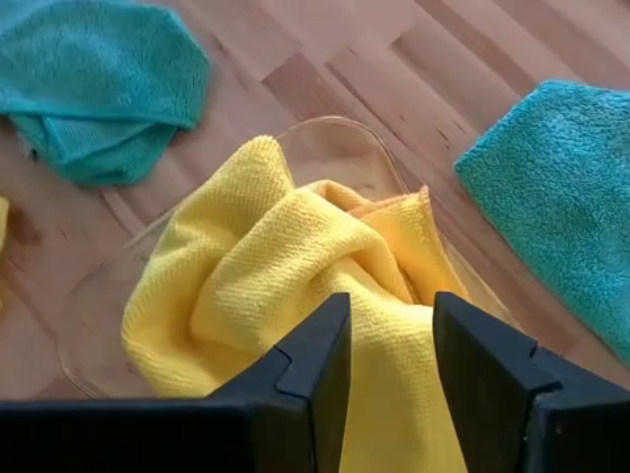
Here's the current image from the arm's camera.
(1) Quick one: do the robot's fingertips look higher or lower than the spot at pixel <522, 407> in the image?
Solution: The robot's fingertips are higher in the image.
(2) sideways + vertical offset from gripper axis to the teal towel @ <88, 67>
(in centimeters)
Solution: Go 20.0 centimeters left and 6.4 centimeters up.
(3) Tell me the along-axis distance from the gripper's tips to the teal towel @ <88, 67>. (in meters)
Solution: 0.223 meters.
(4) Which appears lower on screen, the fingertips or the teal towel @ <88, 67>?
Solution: In the frame, the fingertips appear lower than the teal towel @ <88, 67>.
